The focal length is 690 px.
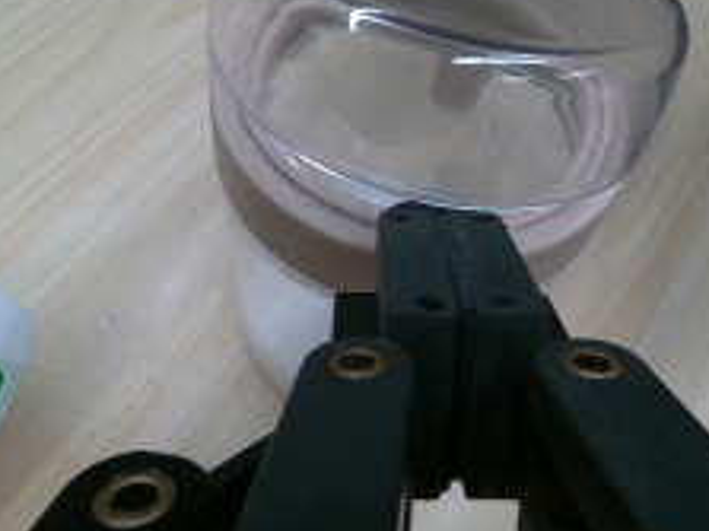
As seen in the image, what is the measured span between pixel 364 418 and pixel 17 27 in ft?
0.810

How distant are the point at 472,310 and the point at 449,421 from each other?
0.014m

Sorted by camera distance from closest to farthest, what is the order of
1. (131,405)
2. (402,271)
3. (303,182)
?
(402,271)
(303,182)
(131,405)

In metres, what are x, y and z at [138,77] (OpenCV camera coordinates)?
(-0.076, -0.067, 0.247)

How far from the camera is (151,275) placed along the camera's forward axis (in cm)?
20.9

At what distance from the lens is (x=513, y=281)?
8.8 cm

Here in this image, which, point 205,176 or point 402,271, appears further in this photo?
point 205,176

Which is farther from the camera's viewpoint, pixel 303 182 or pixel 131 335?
pixel 131 335

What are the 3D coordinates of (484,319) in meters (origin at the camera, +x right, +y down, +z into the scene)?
(0.016, 0.006, 0.082)

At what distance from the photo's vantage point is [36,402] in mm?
187

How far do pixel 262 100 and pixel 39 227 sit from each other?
133mm

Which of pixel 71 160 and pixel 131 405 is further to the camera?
pixel 71 160

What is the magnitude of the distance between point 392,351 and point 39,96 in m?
0.208

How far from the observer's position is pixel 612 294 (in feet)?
0.711

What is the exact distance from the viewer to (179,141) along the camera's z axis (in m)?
0.235

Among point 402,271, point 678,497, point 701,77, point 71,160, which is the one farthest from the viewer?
point 701,77

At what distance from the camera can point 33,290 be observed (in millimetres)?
203

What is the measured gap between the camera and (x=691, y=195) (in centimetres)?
24.0

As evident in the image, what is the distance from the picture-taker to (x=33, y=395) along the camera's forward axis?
188mm

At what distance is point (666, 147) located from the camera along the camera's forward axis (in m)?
0.249

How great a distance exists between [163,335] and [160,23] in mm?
129

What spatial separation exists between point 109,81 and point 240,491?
0.211 metres

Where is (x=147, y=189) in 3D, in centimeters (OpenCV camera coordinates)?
(-6.6, -2.4, 22.4)
